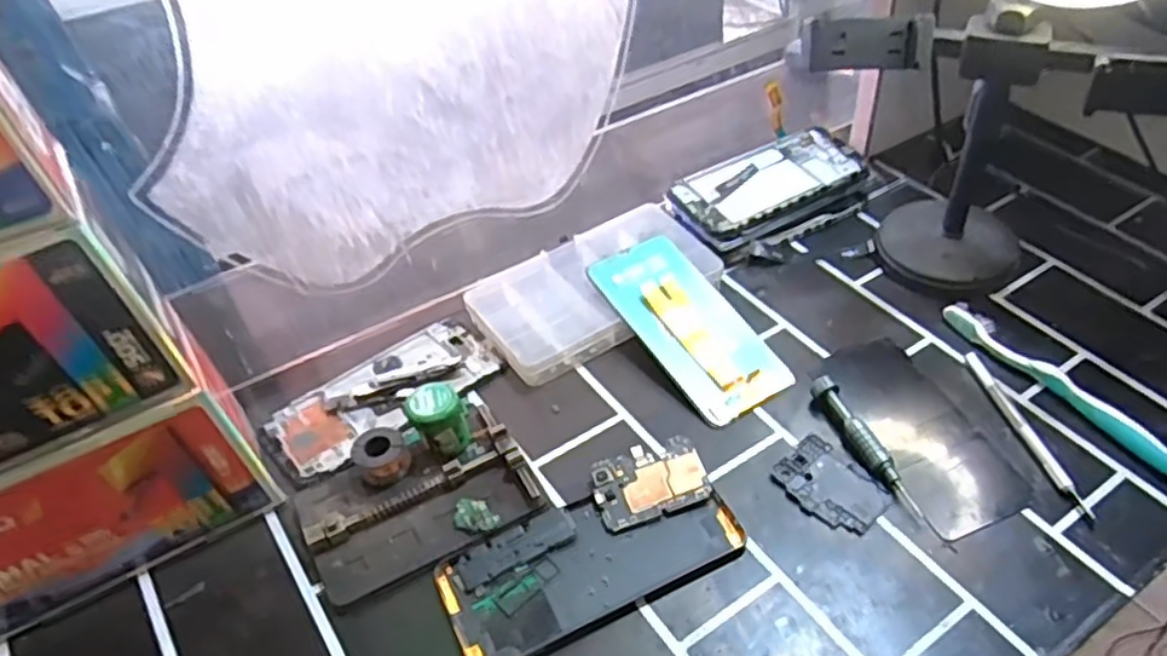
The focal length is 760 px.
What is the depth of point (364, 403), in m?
0.511
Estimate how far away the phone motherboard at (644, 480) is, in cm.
45.7
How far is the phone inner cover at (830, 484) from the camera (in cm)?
45.9
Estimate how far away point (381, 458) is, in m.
0.449
